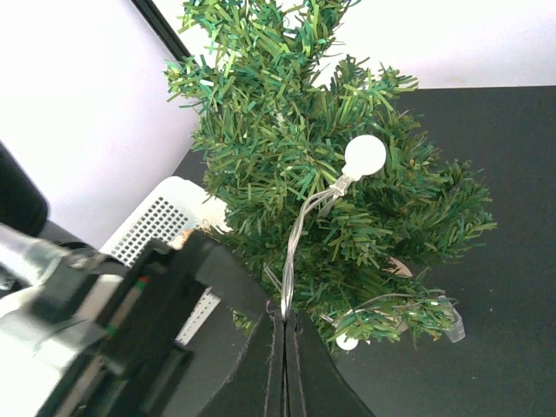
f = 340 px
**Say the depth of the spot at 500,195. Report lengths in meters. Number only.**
0.474

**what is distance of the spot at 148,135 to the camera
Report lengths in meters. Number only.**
0.865

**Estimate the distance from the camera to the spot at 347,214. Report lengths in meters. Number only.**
0.205

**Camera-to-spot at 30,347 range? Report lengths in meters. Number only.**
0.088

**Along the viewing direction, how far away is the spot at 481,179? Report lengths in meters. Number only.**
0.499

